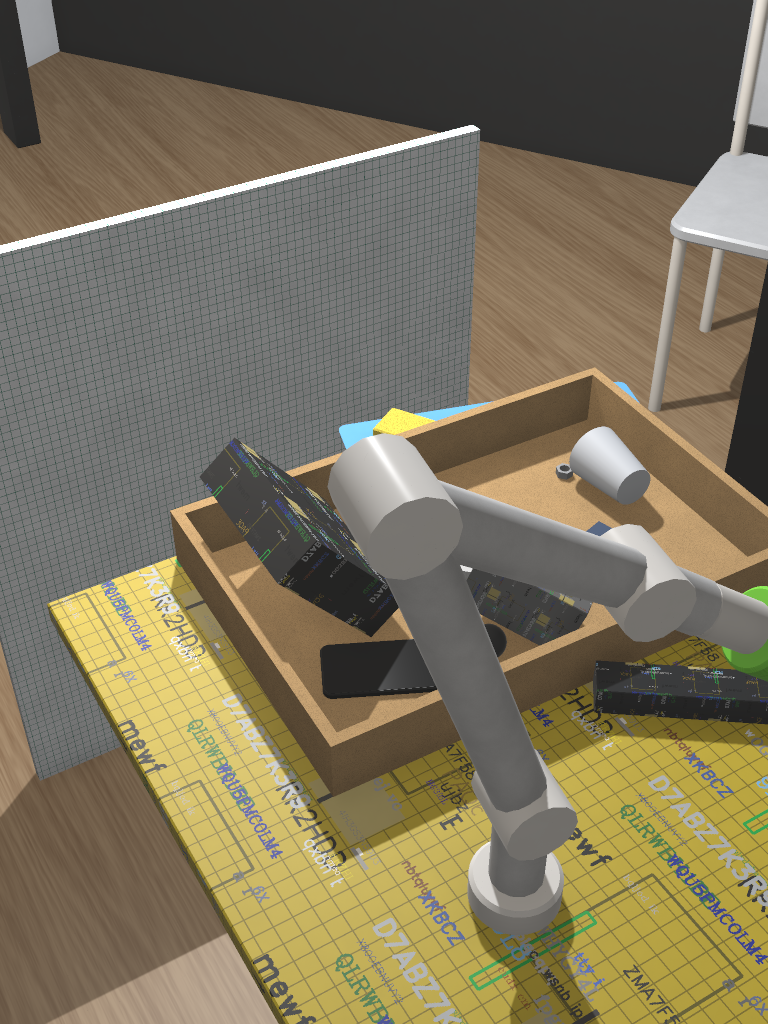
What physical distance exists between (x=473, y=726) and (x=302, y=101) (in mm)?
3668

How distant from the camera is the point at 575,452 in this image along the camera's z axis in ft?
5.301

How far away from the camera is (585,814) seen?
4.135 ft

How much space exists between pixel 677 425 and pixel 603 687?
1.671m

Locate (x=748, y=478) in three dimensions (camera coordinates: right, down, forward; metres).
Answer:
(0.568, -0.052, 2.034)

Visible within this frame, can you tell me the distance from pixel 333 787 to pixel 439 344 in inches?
38.39

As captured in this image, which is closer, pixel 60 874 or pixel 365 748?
pixel 365 748

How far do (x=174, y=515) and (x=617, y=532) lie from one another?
2.017 feet

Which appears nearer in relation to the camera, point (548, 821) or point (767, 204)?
point (548, 821)

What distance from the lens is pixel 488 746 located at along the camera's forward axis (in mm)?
997

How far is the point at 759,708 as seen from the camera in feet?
4.368

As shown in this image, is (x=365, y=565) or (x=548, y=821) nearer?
(x=548, y=821)

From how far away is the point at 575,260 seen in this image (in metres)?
3.489

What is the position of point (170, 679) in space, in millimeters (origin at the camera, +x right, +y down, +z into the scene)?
(-229, 179, 1398)

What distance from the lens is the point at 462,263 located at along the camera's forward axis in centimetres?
200.2

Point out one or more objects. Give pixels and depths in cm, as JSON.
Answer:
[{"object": "cup", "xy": [609, 465], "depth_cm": 158.2}]

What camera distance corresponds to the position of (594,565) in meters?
0.961

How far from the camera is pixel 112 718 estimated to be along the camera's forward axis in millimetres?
1359
